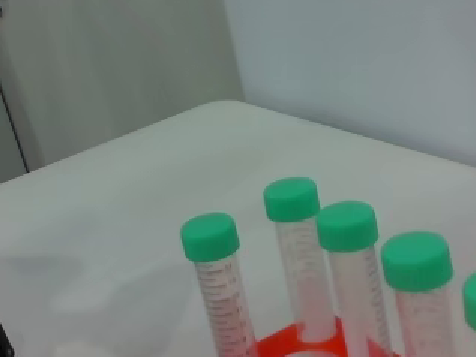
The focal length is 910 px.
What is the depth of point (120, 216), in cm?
69.3
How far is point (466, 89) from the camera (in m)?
0.626
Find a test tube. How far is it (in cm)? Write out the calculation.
Pixel: (292, 204)
Edges: (288, 179), (315, 342)
Size in the image = sqrt((315 - 288)**2 + (342 - 179)**2) = 165 px
Physical size ~ 6.7 cm
Depth = focal length * physical size / size in the image = 910 * 6.7 / 165 = 37.0 cm
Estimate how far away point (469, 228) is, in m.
0.560
